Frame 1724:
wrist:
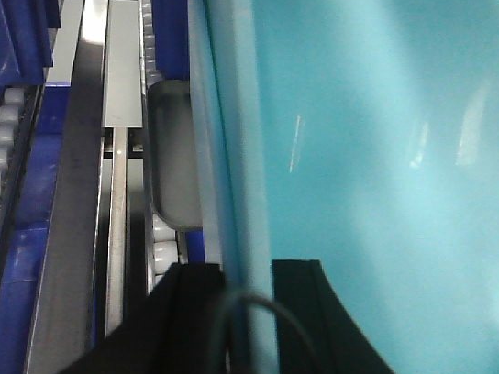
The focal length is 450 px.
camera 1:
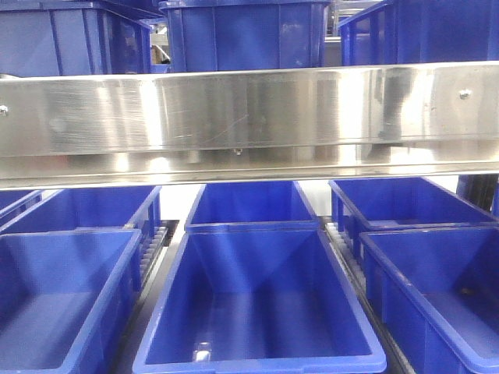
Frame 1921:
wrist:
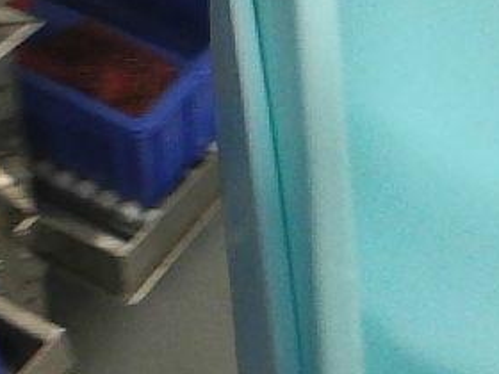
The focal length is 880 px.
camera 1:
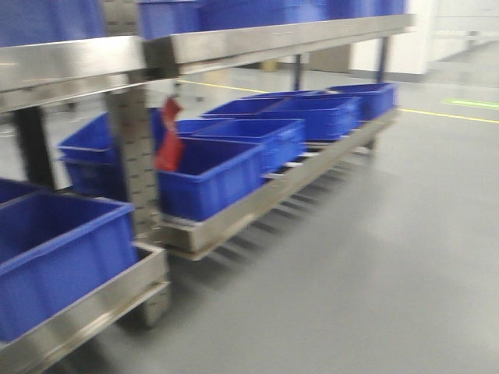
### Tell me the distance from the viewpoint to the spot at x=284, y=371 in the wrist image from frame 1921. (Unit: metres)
0.101

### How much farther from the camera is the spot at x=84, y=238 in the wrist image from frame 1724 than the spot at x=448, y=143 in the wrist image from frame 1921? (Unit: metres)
0.190

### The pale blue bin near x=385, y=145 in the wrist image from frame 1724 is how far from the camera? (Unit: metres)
0.216

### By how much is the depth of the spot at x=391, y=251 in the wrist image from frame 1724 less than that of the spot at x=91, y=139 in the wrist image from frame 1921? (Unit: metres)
0.892

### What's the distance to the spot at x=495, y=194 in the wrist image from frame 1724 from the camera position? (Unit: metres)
0.214

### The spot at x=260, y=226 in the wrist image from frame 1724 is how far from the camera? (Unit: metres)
0.098

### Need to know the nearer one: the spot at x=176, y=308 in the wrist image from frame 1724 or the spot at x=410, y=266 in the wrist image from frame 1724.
spot at x=176, y=308 in the wrist image from frame 1724

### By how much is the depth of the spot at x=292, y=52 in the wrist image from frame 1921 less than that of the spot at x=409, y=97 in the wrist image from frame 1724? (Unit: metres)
0.123

